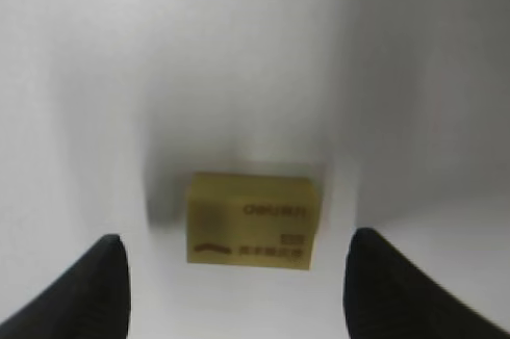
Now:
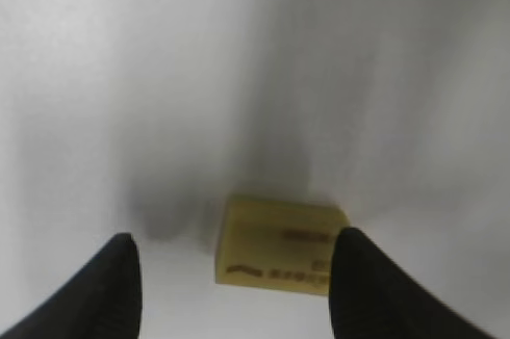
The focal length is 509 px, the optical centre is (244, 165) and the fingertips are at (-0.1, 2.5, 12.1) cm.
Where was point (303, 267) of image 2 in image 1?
[273, 242]
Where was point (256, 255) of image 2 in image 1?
[223, 233]
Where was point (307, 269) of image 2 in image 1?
[277, 244]
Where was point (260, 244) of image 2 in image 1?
[222, 222]
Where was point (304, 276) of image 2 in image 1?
[275, 250]
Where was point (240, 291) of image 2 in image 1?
[211, 268]
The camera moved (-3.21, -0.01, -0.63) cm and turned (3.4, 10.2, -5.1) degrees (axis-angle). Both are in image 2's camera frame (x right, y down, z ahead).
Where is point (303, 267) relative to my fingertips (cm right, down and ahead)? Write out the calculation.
In image 1: (273, 242)
Lens distortion: small
Corrected for the turn = (273, 242) rotated by (-3.4, -10.2, 5.1) degrees = (173, 272)
Shift in x = 173 − 303 = -130 px
Pixels from centre = 173 − 244 = -71 px
Depth = (focal length × move right − pixels from centre × move ahead) ÷ shift = (509 × (-3.21) − (-71) × (-0.63)) ÷ (-130) = (-1633.89 − 44.73) ÷ (-130) = -1678.62 ÷ (-130) = 12.9 cm
Right of the camera = (x − centre x) × depth ÷ focal length = (303 − 244) × 12.9 ÷ 509 = 1.5 cm
Down from the camera = (y − centre y) × depth ÷ focal length = (267 − 165) × 12.9 ÷ 509 = 2.6 cm
Offset = (right, down, depth) − fingertips = (1.5, 2.6, 12.9) − (-0.1, 2.5, 12.1) = (1.6, 0.1, 0.8) cm
Between the fingers? maybe
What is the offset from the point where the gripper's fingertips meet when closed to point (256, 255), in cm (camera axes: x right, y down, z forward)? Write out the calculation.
In image 1: (223, 233)
Lens distortion: small
Corrected for the turn = (223, 233) rotated by (-3.4, -10.2, 5.1) degrees = (122, 260)
Shift in x = 122 − 256 = -134 px
Pixels from centre = 122 − 244 = -122 px
Depth = (focal length × move right − pixels from centre × move ahead) ÷ shift = (509 × (-3.21) − (-122) × (-0.63)) ÷ (-134) = (-1633.89 − 76.86) ÷ (-134) = -1710.75 ÷ (-134) = 12.8 cm
Right of the camera = (x − centre x) × depth ÷ focal length = (256 − 244) × 12.8 ÷ 509 = 0.3 cm
Down from the camera = (y − centre y) × depth ÷ focal length = (255 − 165) × 12.8 ÷ 509 = 2.3 cm
Offset = (right, down, depth) − fingertips = (0.3, 2.3, 12.8) − (-0.1, 2.5, 12.1) = (0.4, -0.2, 0.7) cm
Between the fingers? maybe
